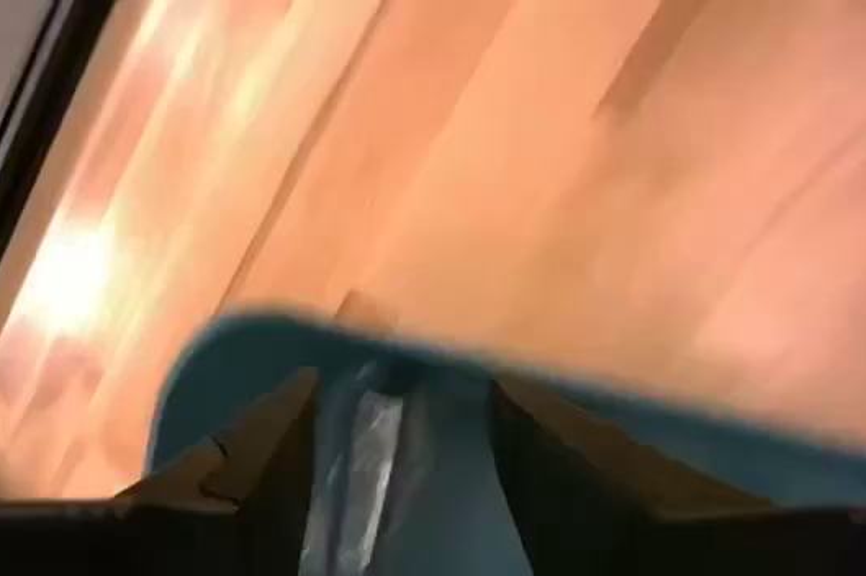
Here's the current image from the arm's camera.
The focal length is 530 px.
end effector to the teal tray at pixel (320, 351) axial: 3 inches.
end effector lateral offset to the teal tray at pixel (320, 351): Left 1 inch.
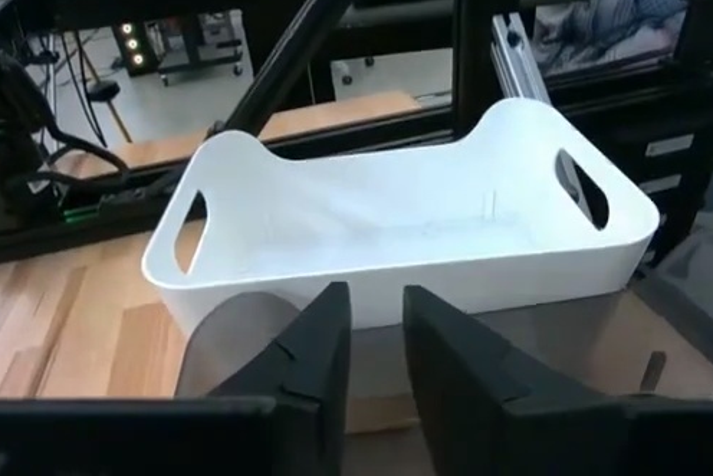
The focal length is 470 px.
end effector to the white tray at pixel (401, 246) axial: 7 inches.
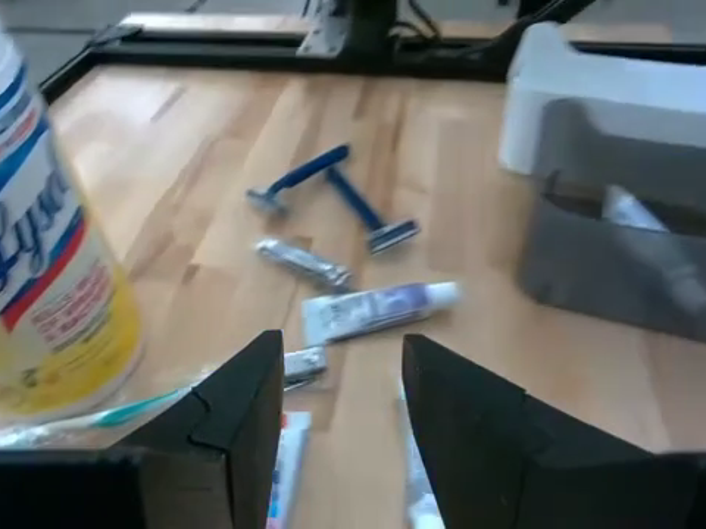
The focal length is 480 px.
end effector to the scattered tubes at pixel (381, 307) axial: 7 inches.
